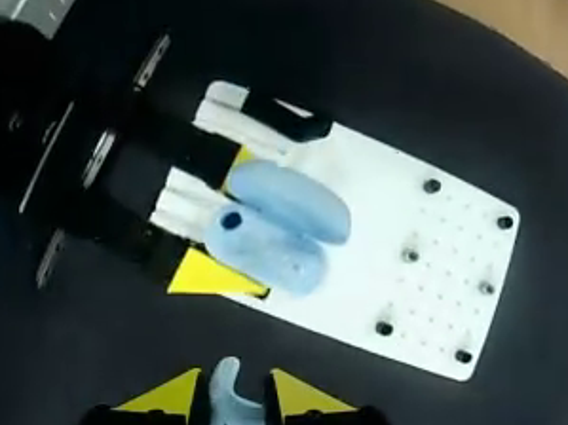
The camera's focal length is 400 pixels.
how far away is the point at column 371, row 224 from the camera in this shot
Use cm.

31.3 cm

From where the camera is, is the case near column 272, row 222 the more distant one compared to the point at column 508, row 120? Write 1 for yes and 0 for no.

0

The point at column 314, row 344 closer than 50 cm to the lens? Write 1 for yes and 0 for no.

1

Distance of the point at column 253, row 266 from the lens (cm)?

15.1 cm

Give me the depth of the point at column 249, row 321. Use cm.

30.0 cm

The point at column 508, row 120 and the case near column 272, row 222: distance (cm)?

31.2 cm

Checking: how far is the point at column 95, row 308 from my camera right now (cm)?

29.0 cm

